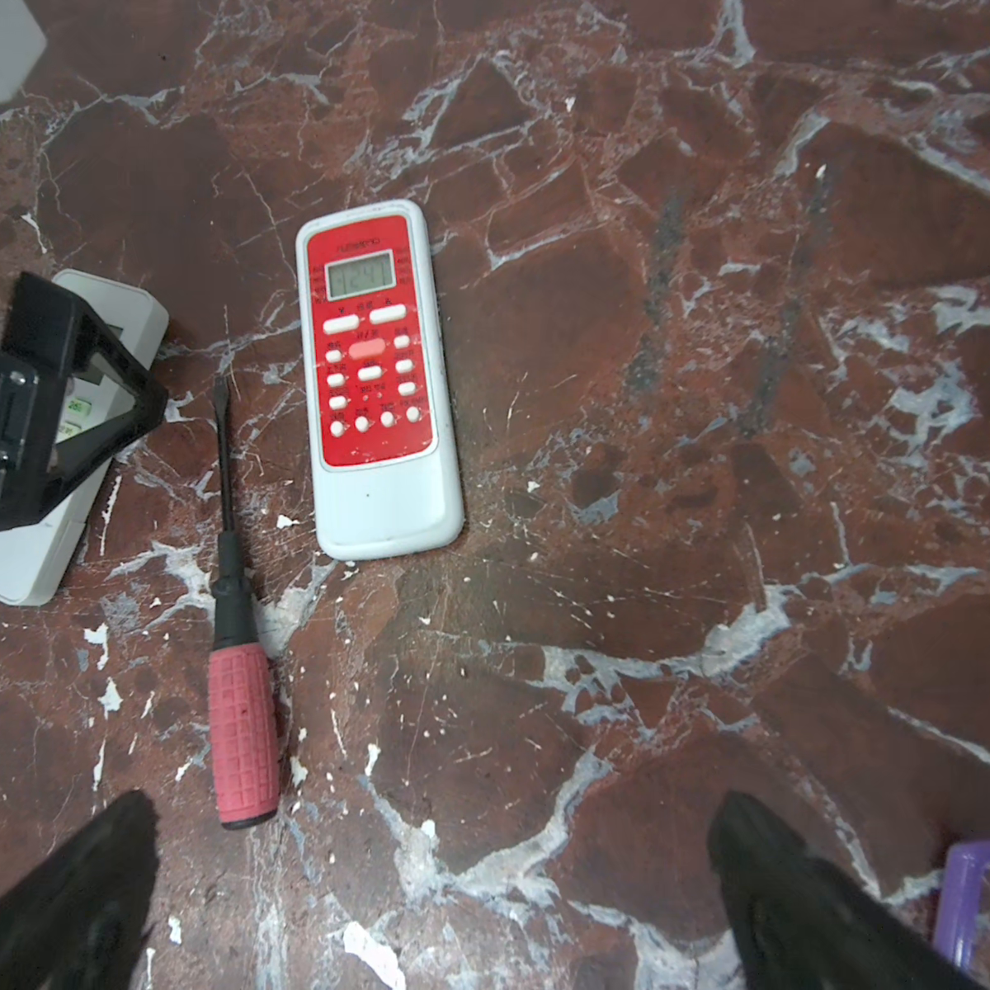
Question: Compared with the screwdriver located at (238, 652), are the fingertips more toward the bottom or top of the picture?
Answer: The fingertips are closer to the bottom edge than the screwdriver located at (238, 652).

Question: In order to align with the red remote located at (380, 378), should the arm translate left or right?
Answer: The side of the gripper that the red remote located at (380, 378) is on is the left.

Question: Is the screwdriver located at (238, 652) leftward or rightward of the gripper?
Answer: The side of the gripper that the screwdriver located at (238, 652) is on is the left.

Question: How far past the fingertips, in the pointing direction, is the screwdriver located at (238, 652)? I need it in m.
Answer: Projected onto the approach axis, the distance from the fingertips to the screwdriver located at (238, 652) comes to 0.093 m.

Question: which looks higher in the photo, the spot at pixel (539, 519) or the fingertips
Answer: In the photo, the spot at pixel (539, 519) appears higher than the fingertips.

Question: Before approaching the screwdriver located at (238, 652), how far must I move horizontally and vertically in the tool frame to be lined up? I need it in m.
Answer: To line the gripper up with the screwdriver located at (238, 652) in its own frame, it should move 0.065 m left and 0.047 m down.

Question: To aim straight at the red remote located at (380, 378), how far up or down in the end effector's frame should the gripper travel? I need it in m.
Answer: In the tool frame, the up-or-down offset from the tool line to the red remote located at (380, 378) is 0.031 m up.

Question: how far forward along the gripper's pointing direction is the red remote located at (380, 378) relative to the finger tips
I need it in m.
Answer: The forward offset of the red remote located at (380, 378) from the gripper's fingertips along the gripper's pointing direction is 0.145 m.

